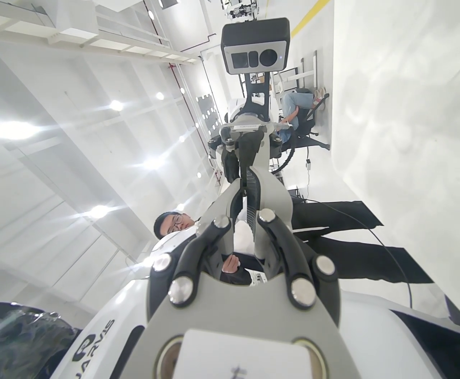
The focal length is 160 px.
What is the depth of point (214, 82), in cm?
651.0
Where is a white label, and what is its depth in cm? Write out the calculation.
Position in the image: (208, 354)
Edges: (179, 354), (308, 354)
Apparent size = 308 − 179 = 129 px
Physical size ≈ 3.7 cm
Depth = focal length × physical size / apparent size = 160 × 3.7 / 129 = 4.6 cm
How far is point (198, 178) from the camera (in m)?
6.424
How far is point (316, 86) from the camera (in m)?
2.374
